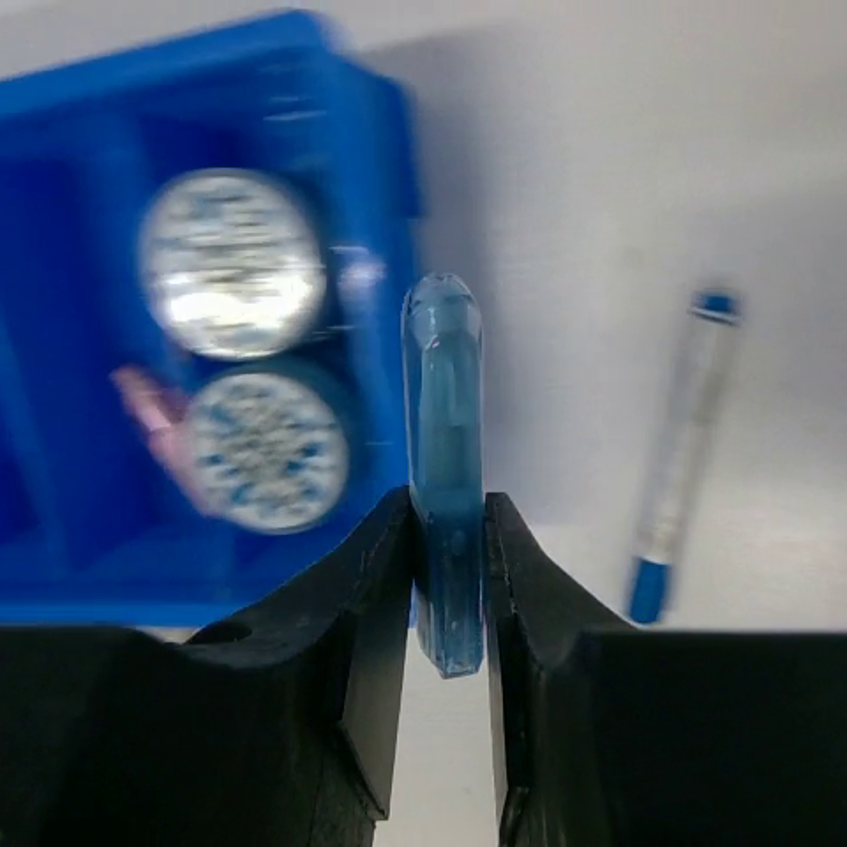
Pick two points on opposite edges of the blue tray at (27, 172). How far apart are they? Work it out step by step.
Physical size ≈ 20.1 cm
Edge pixels: (157, 44), (157, 623)
Size in pixels = 623 - 44 = 579 px
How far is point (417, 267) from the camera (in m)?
0.280
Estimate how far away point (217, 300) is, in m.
0.230
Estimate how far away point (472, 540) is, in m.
0.132
